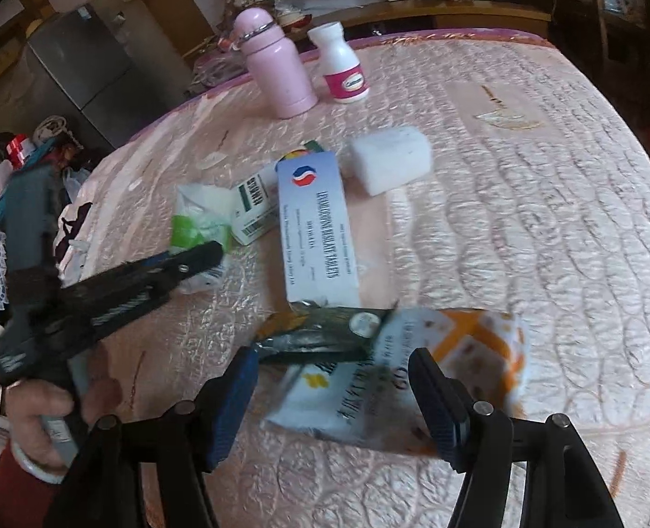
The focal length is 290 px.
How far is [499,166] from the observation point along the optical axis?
19.3 centimetres

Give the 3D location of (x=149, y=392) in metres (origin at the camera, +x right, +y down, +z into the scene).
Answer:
(-0.160, 0.114, 0.204)

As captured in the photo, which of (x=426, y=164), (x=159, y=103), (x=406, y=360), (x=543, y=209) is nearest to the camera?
(x=406, y=360)

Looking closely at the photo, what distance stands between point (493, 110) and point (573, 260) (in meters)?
0.188

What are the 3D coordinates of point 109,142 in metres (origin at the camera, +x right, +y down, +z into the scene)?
(-1.266, -0.727, 1.215)

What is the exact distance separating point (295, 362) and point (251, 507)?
0.109 meters

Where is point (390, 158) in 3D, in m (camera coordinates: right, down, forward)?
(0.046, -0.075, 0.189)

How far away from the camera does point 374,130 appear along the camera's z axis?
0.893 feet

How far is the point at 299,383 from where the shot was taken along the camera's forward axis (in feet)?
0.428

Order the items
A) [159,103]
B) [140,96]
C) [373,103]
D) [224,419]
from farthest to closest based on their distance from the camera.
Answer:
[159,103] > [140,96] > [373,103] > [224,419]

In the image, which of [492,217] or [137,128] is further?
[137,128]

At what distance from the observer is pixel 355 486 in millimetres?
119

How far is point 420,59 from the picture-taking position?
0.347 meters

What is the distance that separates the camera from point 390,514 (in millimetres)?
104

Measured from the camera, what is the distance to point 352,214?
0.718 feet

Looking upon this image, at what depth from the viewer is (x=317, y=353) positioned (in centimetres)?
14.0

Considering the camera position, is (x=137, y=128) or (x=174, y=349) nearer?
(x=174, y=349)

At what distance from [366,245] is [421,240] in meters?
0.039

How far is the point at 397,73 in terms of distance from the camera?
0.336 m

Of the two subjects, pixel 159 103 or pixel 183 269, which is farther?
pixel 159 103

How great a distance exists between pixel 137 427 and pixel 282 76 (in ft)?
1.225

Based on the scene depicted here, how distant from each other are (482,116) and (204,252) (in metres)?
0.287

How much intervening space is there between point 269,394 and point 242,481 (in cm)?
6.6
